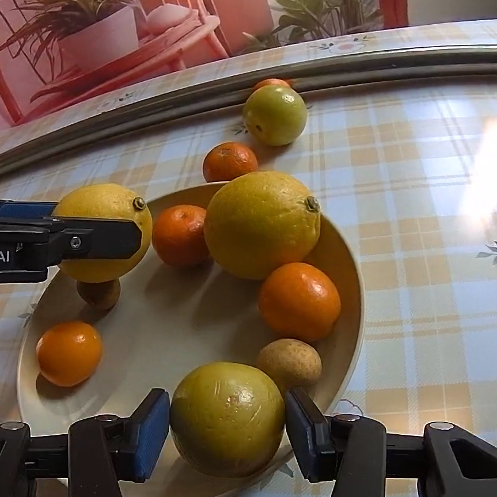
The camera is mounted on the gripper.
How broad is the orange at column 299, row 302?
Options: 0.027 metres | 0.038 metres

0.038 metres

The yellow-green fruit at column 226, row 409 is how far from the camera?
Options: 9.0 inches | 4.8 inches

4.8 inches

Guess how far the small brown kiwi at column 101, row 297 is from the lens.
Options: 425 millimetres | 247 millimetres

247 millimetres

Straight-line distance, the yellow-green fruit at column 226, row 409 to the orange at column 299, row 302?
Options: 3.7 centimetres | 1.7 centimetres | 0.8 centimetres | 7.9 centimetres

7.9 centimetres

